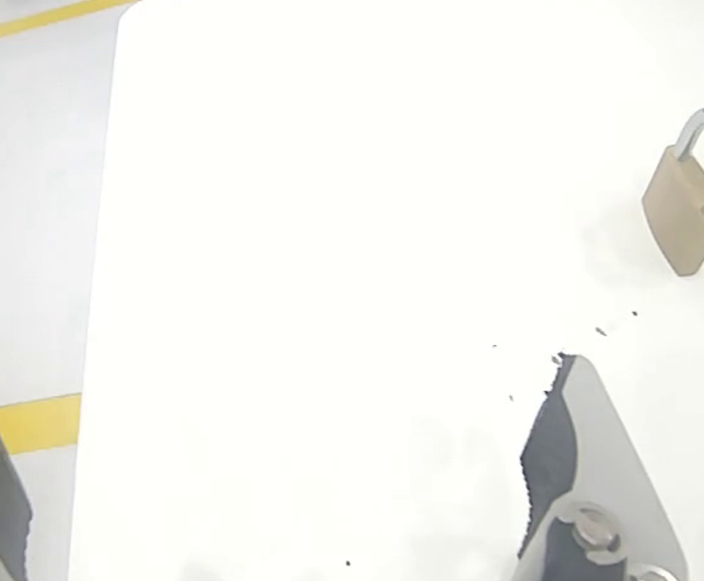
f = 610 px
- Which one is more distant from the lens: the padlock at (690, 211) or the point at (0, 268)?
- the point at (0, 268)
- Of the point at (495, 449) and the point at (50, 362), which lies nearer to the camera?
- the point at (495, 449)
- what depth is the point at (20, 332) at
No need to be exact.
- 114 cm
- Give me the depth of the point at (308, 565). No need to be exact.
- 21 cm
